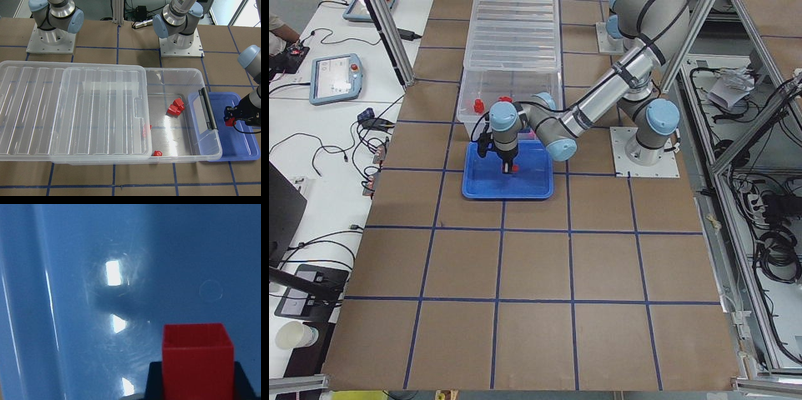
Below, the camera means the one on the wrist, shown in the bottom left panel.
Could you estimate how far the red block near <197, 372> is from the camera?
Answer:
132 millimetres
